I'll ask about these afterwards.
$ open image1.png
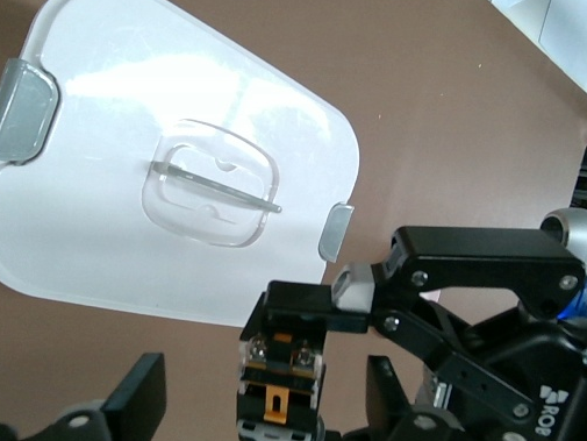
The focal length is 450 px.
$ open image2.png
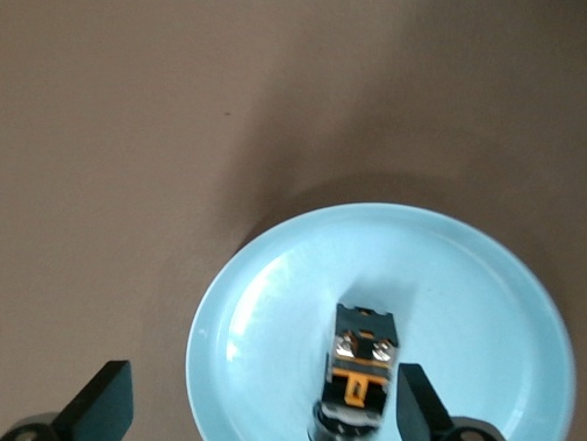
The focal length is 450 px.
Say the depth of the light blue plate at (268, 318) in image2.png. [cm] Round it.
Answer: About 23 cm.
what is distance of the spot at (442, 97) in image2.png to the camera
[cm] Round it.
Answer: The camera is 21 cm from the spot at (442, 97) in image2.png.
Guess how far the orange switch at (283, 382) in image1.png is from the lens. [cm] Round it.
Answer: Estimated at 18 cm.
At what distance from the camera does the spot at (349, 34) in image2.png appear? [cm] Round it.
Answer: It's roughly 21 cm from the lens.
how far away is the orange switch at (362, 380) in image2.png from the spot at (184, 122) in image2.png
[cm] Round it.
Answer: Best guess: 15 cm.
